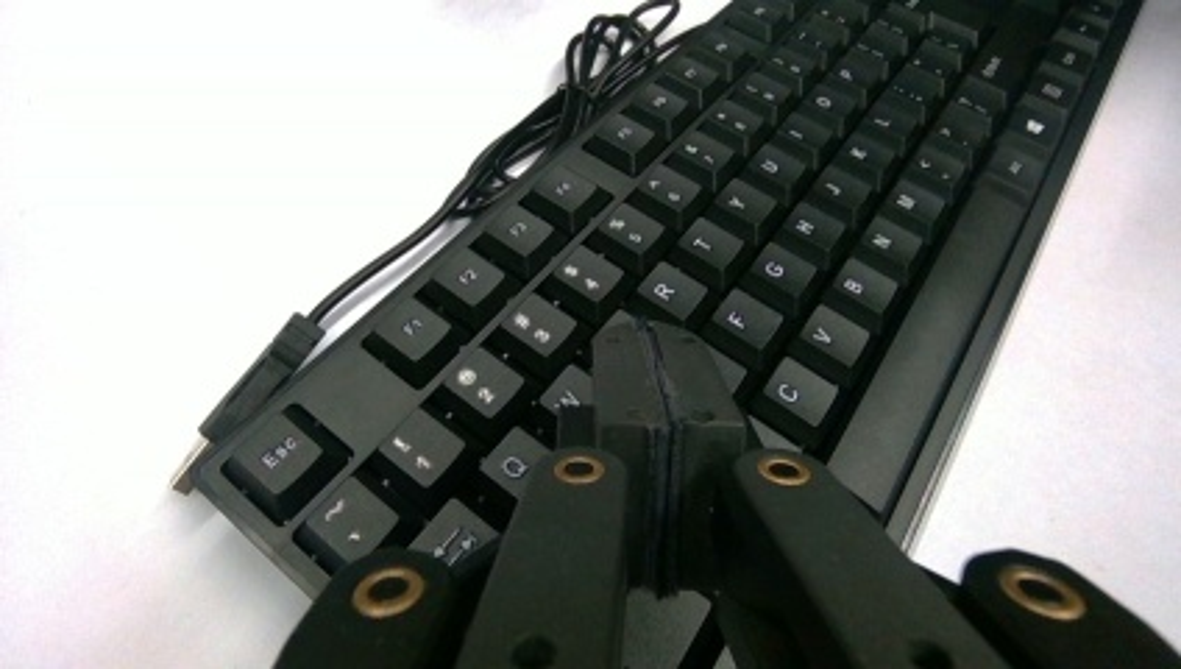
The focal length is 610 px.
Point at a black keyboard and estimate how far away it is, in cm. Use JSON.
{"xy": [792, 204], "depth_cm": 17.4}
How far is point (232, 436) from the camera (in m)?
0.127
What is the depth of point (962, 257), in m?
0.164
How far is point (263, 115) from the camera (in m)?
0.211
